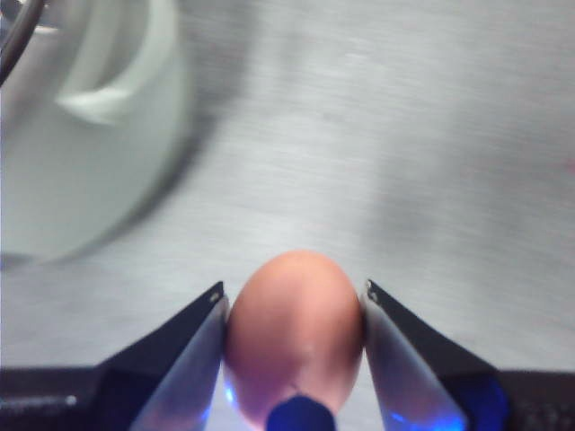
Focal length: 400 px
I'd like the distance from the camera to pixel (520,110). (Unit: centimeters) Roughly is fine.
27
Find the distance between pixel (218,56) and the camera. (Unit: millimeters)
308
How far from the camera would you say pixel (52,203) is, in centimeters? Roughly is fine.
20
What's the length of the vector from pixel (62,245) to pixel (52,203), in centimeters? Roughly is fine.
4
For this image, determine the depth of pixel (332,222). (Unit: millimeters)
275
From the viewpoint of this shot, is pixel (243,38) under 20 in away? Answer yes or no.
yes
